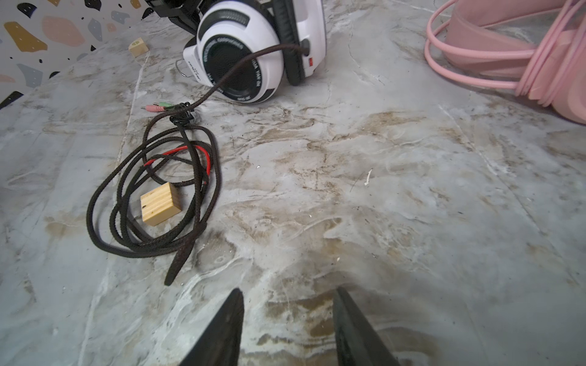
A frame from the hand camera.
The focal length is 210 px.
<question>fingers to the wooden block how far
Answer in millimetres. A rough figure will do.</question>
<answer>164 mm</answer>
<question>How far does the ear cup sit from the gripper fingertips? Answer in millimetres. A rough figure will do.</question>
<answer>208 mm</answer>
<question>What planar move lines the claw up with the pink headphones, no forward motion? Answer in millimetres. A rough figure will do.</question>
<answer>199 mm right and 97 mm up</answer>
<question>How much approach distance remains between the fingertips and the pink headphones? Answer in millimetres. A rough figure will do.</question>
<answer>147 mm</answer>
